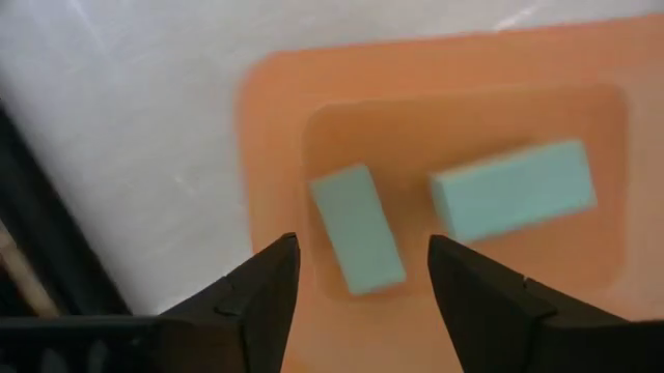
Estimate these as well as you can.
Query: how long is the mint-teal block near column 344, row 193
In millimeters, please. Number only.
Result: 60
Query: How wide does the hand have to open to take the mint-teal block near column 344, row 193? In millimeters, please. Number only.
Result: 28
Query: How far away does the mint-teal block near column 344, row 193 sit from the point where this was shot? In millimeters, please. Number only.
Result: 158
